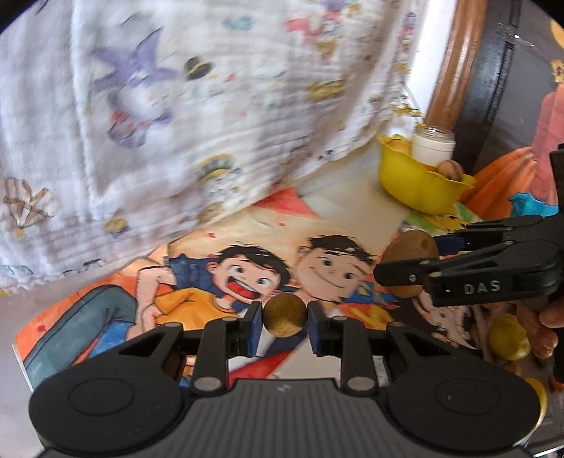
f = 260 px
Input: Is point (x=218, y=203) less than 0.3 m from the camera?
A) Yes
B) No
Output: A
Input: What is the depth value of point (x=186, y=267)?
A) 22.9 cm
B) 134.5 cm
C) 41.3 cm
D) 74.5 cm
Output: A
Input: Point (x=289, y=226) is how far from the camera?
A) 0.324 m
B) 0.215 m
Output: A
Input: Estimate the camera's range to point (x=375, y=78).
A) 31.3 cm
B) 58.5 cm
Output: A
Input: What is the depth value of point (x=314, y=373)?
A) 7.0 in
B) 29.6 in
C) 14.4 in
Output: A
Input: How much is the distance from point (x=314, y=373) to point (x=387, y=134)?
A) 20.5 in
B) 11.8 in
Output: A
